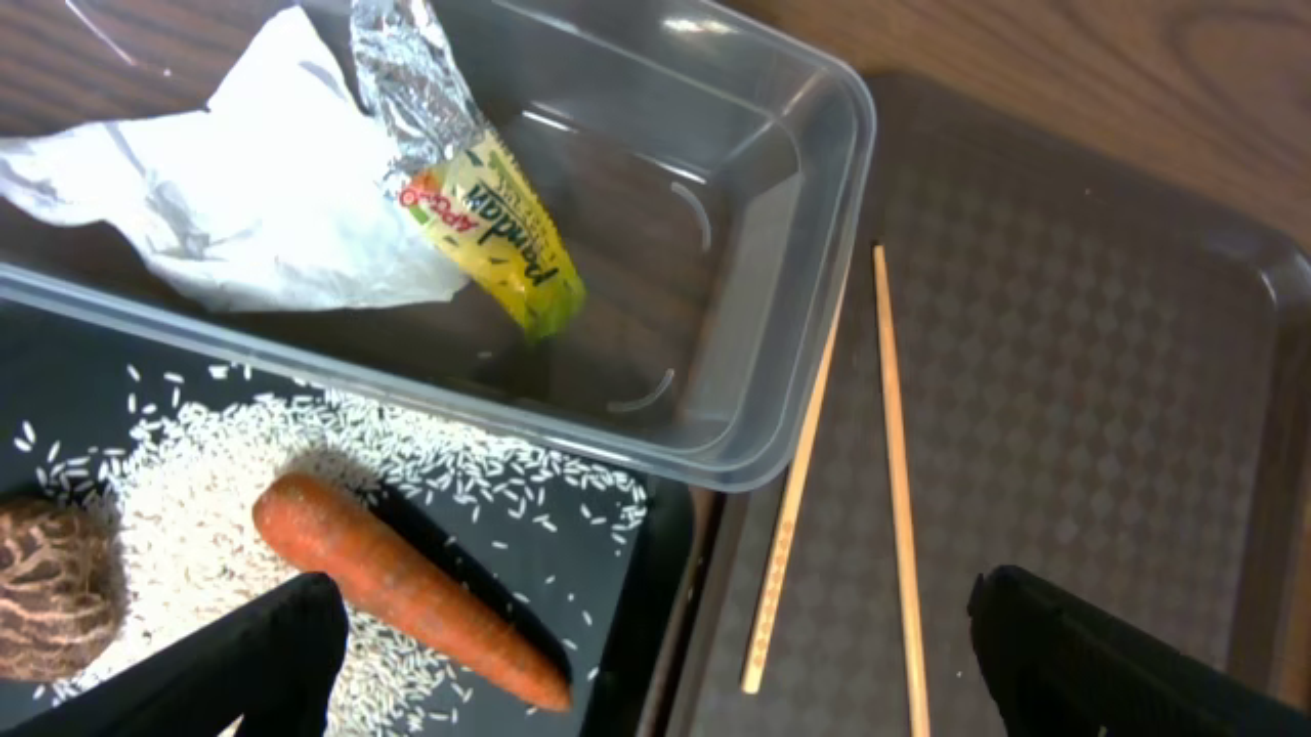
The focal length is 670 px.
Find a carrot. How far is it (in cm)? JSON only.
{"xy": [320, 531], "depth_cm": 22.0}
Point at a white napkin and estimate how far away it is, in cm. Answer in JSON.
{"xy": [234, 185], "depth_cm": 23.3}
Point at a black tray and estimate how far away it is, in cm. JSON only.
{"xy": [66, 379], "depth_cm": 23.0}
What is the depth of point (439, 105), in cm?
21.5
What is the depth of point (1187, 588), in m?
0.332
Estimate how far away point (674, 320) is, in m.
0.283
